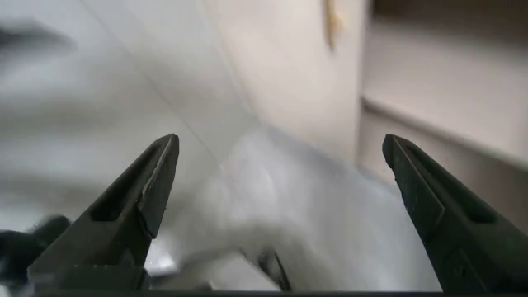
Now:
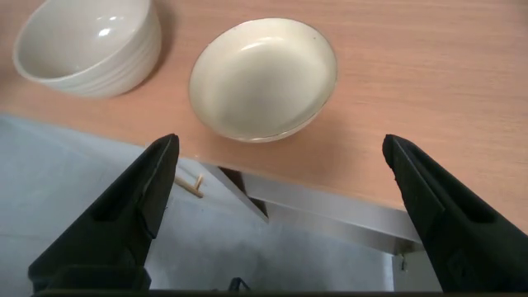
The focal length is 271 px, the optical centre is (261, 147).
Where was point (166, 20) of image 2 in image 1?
out of view
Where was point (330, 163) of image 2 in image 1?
out of view
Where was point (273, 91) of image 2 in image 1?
out of view
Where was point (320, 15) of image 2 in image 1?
out of view
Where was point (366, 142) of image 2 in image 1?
out of view
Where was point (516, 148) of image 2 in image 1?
out of view
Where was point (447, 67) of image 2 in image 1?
out of view
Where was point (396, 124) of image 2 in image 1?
out of view
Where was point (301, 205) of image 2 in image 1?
[427, 125]
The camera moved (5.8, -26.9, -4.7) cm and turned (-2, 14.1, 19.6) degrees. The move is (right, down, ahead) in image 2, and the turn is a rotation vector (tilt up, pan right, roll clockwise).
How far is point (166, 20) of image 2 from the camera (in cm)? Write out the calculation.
Same point in image 1: out of view, so can't triangulate
Depth ≈ 41.3 cm
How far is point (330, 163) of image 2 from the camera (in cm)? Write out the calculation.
Same point in image 1: out of view, so can't triangulate
Depth ≈ 25.5 cm
